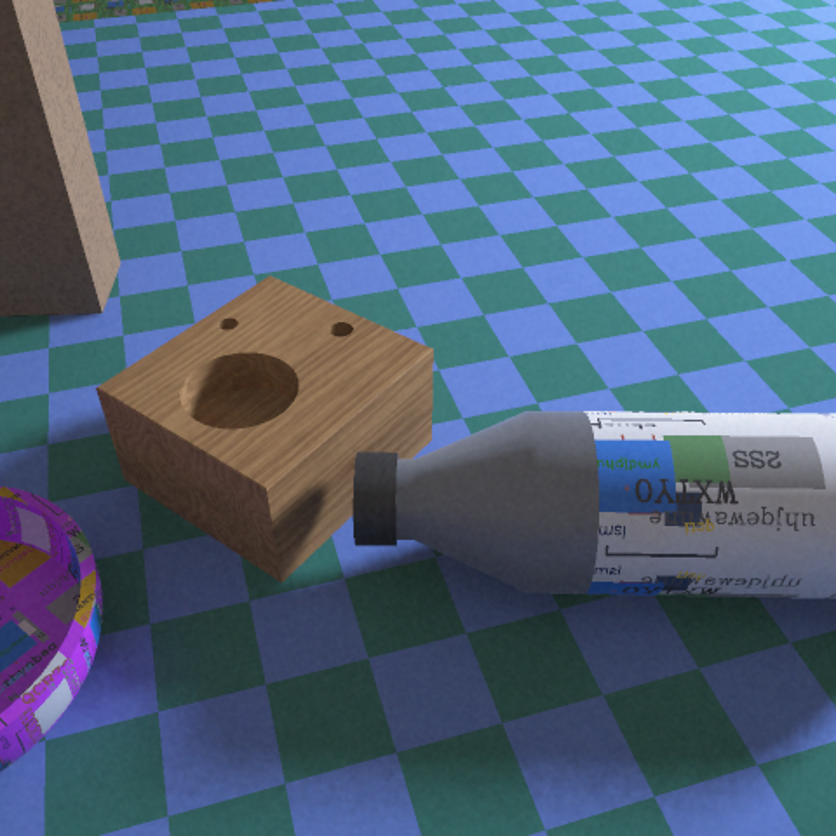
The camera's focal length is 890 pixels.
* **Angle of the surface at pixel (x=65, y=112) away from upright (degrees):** 0°
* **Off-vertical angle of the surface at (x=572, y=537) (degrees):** 27°
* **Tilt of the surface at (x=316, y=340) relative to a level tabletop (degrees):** 0°
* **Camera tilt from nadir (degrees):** 48°
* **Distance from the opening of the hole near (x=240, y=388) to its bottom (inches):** 0.6 in
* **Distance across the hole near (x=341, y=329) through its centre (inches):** 0.3 in
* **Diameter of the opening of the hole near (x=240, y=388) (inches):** 1.6 in
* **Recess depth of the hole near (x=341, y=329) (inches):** 0.2 in
